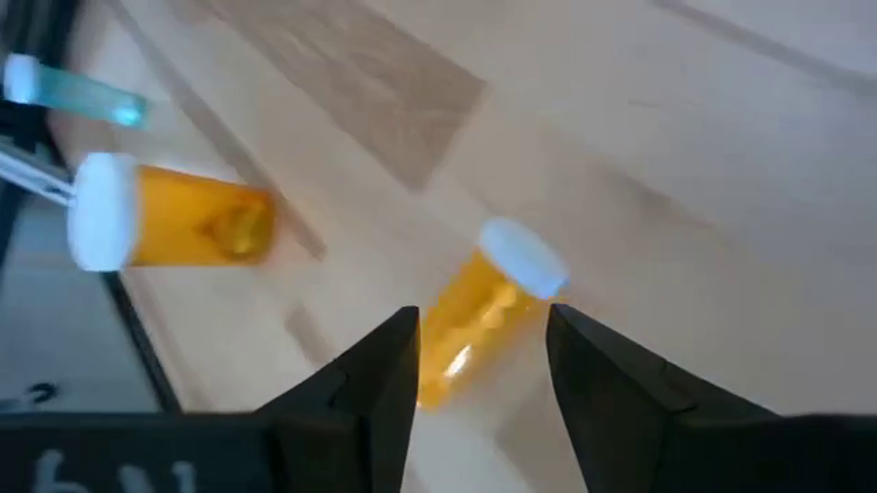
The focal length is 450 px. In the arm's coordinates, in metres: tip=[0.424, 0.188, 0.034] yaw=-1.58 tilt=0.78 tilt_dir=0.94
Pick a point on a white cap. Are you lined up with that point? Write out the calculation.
White cap: pixel (513, 247)
Going straight down, the gripper lands at: (551, 313)
Error right in the image ~ -0.009 m
Error up in the image ~ 0.020 m
Image right, in the arm's axes = (cos(yaw), sin(yaw)) = (cos(-1.58), sin(-1.58)) = (-0.009, -1.000)
Image up, in the arm's axes = (-sin(yaw), cos(yaw)) = (1.000, -0.009)
Move = error right * image right + error up * image up = -0.009 * (-0.009, -1.000) + 0.020 * (1.000, -0.009) = (0.020, 0.009) m
Goal = tip + move = (0.424, 0.188) + (0.020, 0.009) = (0.444, 0.197) m
Distance to move = sqrt(0.020**2 + 0.009**2) = 0.022 m
Lined up (within 0.02 m)? 0.022 >= 0.02, so no
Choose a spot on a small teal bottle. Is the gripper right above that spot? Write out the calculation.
Small teal bottle: pixel (37, 84)
Going straight down, the gripper lands at: (551, 313)
Error right in the image ~ -0.268 m
Error up in the image ~ 0.118 m
Image right, in the arm's axes = (cos(yaw), sin(yaw)) = (cos(-1.58), sin(-1.58)) = (-0.009, -1.000)
Image up, in the arm's axes = (-sin(yaw), cos(yaw)) = (1.000, -0.009)
Move = error right * image right + error up * image up = -0.268 * (-0.009, -1.000) + 0.118 * (1.000, -0.009) = (0.120, 0.267) m
Goal = tip + move = (0.424, 0.188) + (0.120, 0.267) = (0.544, 0.455) m
Distance to move = sqrt(0.120**2 + 0.267**2) = 0.293 m
Lined up (within 0.02 m)? 0.293 >= 0.02, so no
